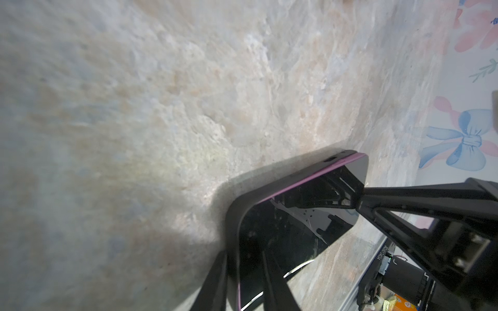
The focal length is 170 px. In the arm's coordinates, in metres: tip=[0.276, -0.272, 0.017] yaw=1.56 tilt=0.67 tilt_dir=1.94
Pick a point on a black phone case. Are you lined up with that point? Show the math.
Black phone case: pixel (232, 215)
Spot straight below the gripper: (242, 259)
Error right in the picture: about -0.005 m
Error up in the picture: about 0.025 m
Picture right, in the arm's axes = (cos(yaw), sin(yaw)) = (cos(1.56), sin(1.56)) = (0.011, 1.000)
Picture up, in the arm's axes = (-sin(yaw), cos(yaw)) = (-1.000, 0.011)
Move = error right * picture right + error up * picture up = -0.005 * (0.011, 1.000) + 0.025 * (-1.000, 0.011) = (-0.025, -0.005) m
Goal = tip + move = (0.276, -0.272) + (-0.025, -0.005) = (0.251, -0.277) m
Length of the move = sqrt((-0.025)^2 + (-0.005)^2) = 0.025 m
Lined up (within 0.02 m)? 0.025 >= 0.02, so no
